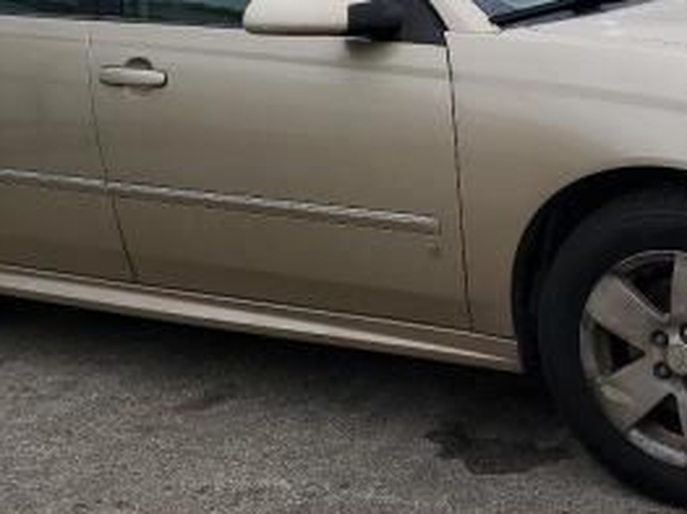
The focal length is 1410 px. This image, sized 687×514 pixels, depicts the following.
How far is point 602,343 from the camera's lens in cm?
308

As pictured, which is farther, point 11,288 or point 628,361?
point 11,288

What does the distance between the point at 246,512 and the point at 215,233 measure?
2.55ft

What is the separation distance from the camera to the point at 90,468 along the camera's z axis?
12.4 ft

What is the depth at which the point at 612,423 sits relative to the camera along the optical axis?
122 inches

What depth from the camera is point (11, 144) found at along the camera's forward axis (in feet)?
13.9

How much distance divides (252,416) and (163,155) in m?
0.76

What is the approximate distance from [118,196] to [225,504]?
3.24 ft

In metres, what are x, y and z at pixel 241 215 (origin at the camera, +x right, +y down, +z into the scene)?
(-0.26, -0.11, 3.69)

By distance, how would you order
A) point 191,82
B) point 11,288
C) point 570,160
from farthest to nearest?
point 11,288 → point 191,82 → point 570,160

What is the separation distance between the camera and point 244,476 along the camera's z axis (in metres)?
3.59

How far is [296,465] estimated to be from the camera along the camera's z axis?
11.8 ft

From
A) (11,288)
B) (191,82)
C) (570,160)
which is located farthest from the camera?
(11,288)

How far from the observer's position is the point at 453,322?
3.39 meters

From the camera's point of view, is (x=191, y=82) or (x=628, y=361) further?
(x=191, y=82)

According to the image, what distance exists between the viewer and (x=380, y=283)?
3473mm

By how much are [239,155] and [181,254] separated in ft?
1.34

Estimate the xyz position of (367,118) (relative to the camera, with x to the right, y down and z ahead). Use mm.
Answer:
(56, -328, 3352)

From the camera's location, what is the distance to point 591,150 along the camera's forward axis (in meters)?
2.95

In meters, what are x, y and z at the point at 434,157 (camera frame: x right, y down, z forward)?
(0.21, -0.23, 3.25)

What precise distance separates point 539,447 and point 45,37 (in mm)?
1818

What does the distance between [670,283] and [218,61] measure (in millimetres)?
1376

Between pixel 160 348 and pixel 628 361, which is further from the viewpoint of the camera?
pixel 160 348
